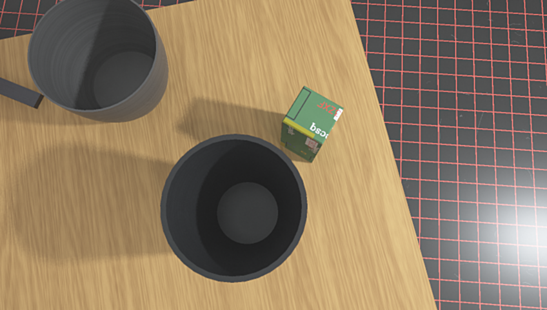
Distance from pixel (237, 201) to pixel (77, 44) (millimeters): 172 mm
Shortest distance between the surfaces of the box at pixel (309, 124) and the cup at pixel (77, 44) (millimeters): 91 mm
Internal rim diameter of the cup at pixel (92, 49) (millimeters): 83 mm
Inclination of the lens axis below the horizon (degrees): 79°
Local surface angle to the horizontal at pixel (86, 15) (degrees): 84°
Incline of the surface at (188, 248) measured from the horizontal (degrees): 84°
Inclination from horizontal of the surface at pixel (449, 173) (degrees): 0°
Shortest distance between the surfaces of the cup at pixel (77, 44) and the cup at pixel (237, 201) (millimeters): 66 mm
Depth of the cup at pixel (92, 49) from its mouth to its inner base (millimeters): 63 mm
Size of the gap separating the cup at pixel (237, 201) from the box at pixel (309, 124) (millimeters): 25 mm
